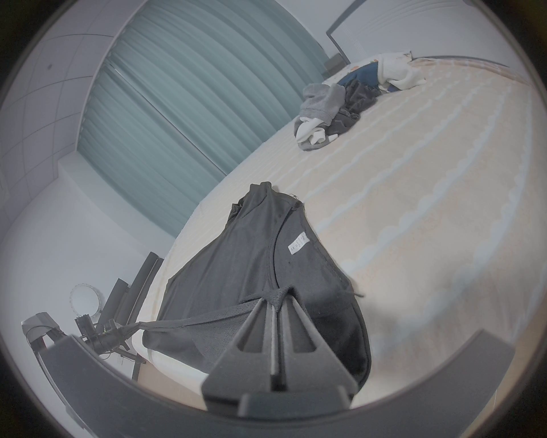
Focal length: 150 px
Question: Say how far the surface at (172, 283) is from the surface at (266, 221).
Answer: Around 47 cm.

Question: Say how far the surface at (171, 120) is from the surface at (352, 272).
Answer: Around 199 cm.

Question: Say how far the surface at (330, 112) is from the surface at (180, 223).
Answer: Around 254 cm.

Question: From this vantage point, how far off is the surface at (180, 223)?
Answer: It's about 218 cm away.

